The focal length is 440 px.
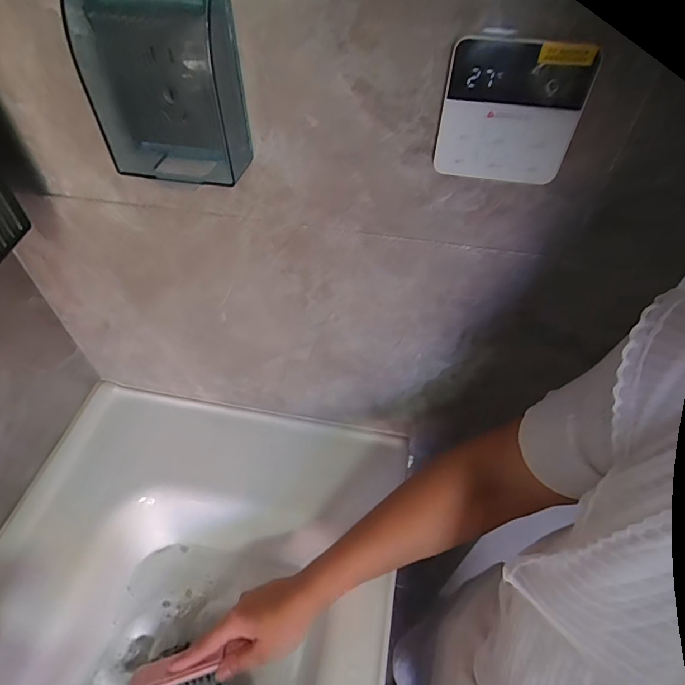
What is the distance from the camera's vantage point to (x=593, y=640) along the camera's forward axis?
216 millimetres

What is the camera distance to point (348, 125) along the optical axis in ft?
1.042

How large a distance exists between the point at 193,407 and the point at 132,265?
260mm

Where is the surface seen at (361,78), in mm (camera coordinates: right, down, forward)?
(12, -173, 289)

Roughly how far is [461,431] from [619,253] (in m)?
0.300

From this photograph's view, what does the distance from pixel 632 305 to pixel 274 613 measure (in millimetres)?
441

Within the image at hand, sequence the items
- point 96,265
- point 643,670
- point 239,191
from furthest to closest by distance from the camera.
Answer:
point 96,265, point 239,191, point 643,670

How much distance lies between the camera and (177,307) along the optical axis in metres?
0.515

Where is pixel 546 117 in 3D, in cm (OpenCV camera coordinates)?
(12.9, -14.2, 27.9)

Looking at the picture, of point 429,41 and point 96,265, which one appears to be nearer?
point 429,41

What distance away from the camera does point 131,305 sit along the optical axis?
20.82 inches

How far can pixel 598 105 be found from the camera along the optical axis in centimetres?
27.3

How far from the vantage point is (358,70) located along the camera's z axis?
0.285m

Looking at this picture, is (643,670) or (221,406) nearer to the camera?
(643,670)

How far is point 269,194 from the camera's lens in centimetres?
37.7

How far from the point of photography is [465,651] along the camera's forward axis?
42.4cm

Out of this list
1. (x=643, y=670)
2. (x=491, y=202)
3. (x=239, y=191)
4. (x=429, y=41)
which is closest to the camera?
(x=643, y=670)

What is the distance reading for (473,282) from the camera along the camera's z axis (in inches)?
15.86

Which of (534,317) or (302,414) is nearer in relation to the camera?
(534,317)

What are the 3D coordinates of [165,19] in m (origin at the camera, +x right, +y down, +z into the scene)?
(-0.114, -0.208, 0.284)

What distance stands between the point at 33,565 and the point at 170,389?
0.269 meters

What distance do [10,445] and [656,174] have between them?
0.700 meters

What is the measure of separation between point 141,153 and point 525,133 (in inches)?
11.58
